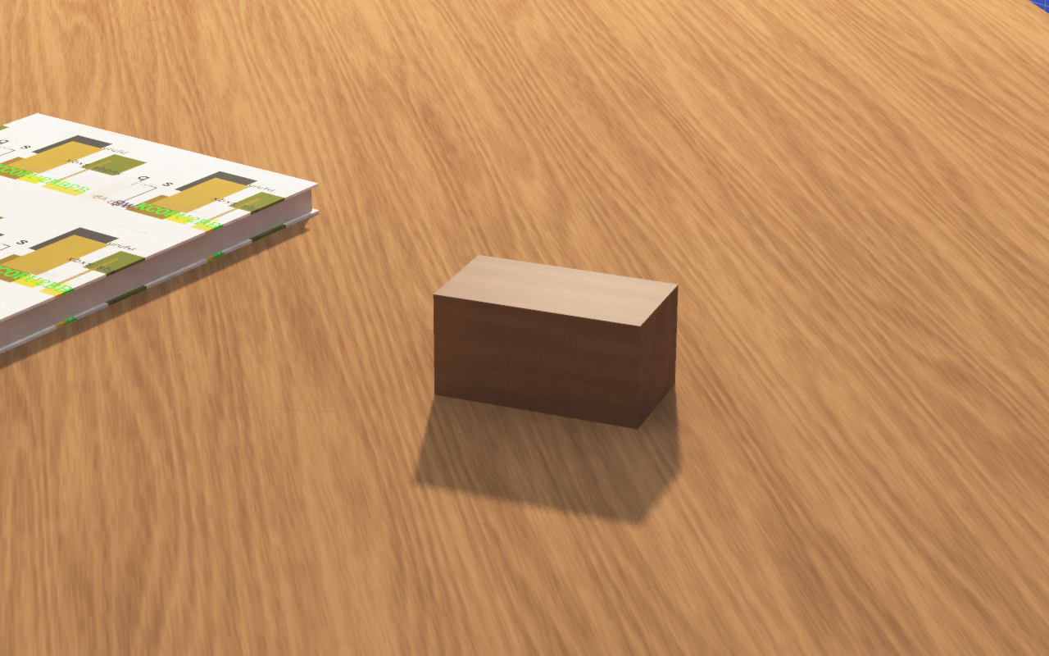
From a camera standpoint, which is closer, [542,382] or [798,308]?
[542,382]

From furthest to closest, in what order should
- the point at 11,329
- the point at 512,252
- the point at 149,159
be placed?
the point at 149,159 → the point at 512,252 → the point at 11,329

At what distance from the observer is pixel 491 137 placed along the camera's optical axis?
3.115 ft

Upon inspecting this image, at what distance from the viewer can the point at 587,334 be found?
0.696 metres

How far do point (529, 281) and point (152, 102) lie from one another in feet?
1.050

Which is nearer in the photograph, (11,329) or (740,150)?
(11,329)

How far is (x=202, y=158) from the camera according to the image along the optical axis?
88.9 centimetres

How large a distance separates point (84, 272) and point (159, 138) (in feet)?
0.564

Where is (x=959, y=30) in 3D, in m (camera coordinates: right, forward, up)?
(0.198, 1.093, 0.135)

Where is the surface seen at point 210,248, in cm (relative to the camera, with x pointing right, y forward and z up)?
(-10.8, 82.5, 2.7)

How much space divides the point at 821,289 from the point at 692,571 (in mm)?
203

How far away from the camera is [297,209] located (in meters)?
0.861

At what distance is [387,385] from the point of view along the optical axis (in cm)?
72.9

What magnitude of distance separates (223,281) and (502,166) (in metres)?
0.151

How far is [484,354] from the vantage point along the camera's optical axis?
71.2 centimetres

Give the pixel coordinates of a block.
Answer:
(556, 340)

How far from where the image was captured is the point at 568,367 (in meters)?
0.703

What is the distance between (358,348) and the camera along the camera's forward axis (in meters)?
0.756
